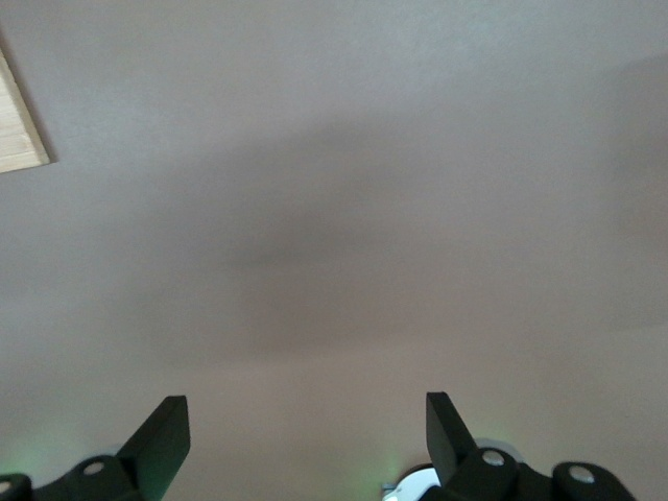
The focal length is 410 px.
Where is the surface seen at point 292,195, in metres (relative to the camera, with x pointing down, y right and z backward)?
(-0.072, -0.056, -0.519)

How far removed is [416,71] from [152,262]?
1.421 feet

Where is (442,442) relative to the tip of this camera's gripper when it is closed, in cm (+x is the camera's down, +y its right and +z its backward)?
(0.0, 4.4, 3.8)

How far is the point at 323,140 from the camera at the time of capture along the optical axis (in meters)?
0.49

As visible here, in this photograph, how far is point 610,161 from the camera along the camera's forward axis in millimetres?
466

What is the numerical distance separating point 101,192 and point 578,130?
60.3cm

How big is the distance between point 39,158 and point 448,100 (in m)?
0.52

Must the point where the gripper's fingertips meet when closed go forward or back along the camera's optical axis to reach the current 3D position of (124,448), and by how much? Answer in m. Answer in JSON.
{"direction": "back", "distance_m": 0.048}

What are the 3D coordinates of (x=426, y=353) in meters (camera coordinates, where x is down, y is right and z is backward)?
(0.148, 0.131, -0.589)

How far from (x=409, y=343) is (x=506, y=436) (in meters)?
0.23

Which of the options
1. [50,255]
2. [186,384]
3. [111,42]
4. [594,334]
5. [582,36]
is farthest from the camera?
[186,384]

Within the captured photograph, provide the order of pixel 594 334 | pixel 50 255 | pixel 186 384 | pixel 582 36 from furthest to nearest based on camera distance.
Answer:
pixel 186 384 → pixel 50 255 → pixel 594 334 → pixel 582 36

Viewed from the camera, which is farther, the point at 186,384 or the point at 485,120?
the point at 186,384

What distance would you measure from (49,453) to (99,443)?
0.11 metres

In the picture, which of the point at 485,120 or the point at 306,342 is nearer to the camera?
the point at 485,120

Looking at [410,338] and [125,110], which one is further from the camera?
[410,338]

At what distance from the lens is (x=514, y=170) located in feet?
1.58

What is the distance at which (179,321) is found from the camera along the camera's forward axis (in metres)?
0.61

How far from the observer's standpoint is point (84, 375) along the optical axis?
0.67m

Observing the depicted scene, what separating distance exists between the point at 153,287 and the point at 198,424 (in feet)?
0.86

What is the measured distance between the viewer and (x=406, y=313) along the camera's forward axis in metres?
0.57

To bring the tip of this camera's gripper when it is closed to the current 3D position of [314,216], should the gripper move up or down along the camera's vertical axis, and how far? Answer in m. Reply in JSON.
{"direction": "up", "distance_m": 0.106}

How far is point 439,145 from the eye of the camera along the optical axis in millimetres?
478

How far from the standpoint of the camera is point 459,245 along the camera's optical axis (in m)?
0.52

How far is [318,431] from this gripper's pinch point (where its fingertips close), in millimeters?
556

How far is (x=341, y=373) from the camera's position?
2.021 ft

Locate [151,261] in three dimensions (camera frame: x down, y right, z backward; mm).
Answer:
(13, -264, -576)
